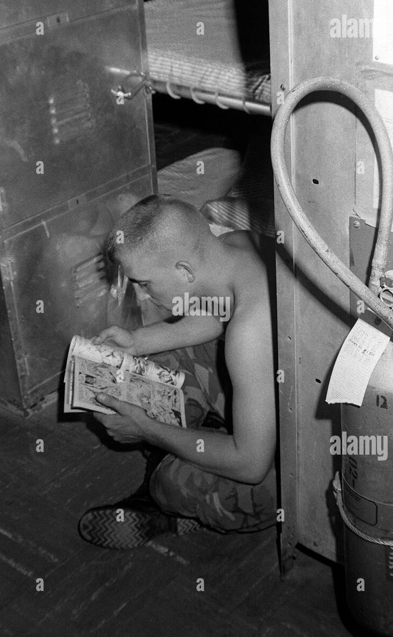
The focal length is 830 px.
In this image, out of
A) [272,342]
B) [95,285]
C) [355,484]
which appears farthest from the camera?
[95,285]

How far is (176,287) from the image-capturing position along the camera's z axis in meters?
1.83

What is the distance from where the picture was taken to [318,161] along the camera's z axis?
139cm

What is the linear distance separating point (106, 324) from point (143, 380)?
66 cm

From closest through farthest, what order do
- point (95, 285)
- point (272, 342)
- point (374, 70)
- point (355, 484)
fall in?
1. point (374, 70)
2. point (355, 484)
3. point (272, 342)
4. point (95, 285)

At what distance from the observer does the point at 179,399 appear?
6.70 ft

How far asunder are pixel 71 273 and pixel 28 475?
1.97 feet

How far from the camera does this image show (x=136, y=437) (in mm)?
1961

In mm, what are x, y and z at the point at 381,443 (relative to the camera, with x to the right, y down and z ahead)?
(311, 210, 1383)

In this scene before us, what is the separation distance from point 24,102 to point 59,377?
2.74 feet

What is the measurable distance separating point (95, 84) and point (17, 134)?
12.0 inches

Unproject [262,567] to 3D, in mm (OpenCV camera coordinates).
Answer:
(155, 581, 1921)

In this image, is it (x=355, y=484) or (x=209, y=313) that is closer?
(x=355, y=484)

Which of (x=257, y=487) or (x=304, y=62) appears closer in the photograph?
(x=304, y=62)

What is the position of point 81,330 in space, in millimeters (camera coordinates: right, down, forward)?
(-353, 36, 2541)

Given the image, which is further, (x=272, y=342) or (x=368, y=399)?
(x=272, y=342)

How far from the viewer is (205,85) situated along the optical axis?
7.07 ft

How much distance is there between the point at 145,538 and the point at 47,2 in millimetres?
1354

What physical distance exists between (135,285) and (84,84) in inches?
22.7

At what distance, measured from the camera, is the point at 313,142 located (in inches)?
54.3

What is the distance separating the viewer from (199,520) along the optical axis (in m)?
2.01

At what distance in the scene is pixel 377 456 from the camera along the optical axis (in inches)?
55.0

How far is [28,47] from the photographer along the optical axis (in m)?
2.07
